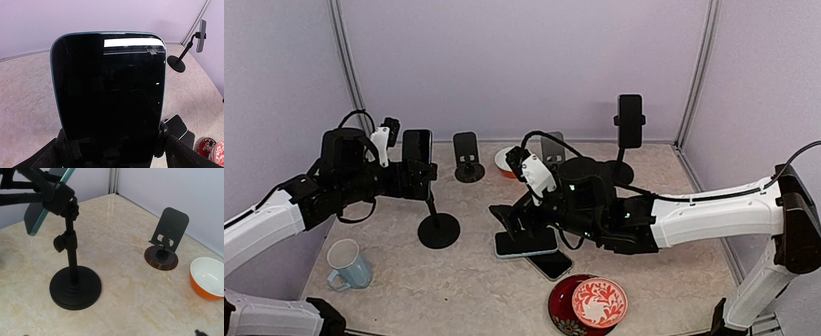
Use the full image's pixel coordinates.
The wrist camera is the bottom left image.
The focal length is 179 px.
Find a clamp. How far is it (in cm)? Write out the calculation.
Position in the image: (59, 194)
Edges: (50, 211), (67, 185)
Size in the image = √((67 - 50)² + (211 - 185)²) = 31 px
Physical size ≈ 3.5 cm
Distance = focal length · physical size / size in the image = 179 · 3.5 / 31 = 20.2 cm
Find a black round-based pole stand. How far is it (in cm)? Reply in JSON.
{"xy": [75, 287], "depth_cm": 36.5}
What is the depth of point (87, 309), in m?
0.347
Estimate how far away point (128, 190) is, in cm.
75.2
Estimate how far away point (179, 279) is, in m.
0.425
